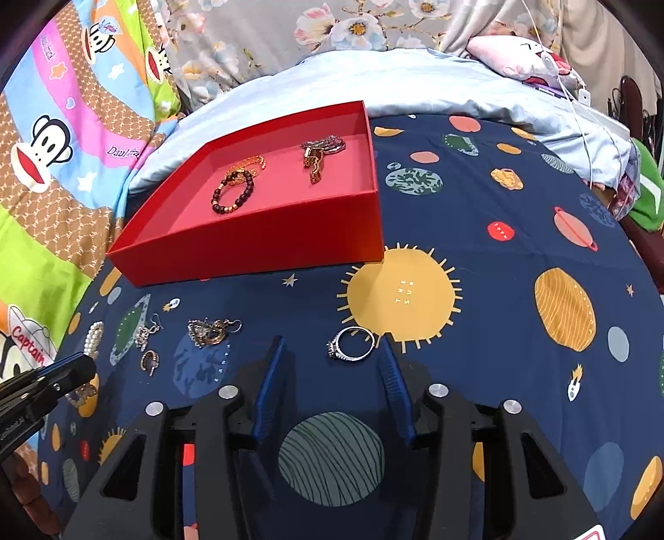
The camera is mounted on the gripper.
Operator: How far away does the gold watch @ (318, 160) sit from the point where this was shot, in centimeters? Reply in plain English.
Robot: 25.2cm or so.
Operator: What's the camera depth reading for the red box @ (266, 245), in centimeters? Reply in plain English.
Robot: About 15.2cm from the camera.
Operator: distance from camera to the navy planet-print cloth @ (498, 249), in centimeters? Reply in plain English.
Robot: 14.5cm, roughly.
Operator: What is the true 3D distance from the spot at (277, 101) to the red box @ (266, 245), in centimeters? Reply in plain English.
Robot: 47.1cm or so.
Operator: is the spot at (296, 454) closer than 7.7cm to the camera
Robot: no
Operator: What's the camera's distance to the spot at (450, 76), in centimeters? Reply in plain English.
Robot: Around 45.8cm.
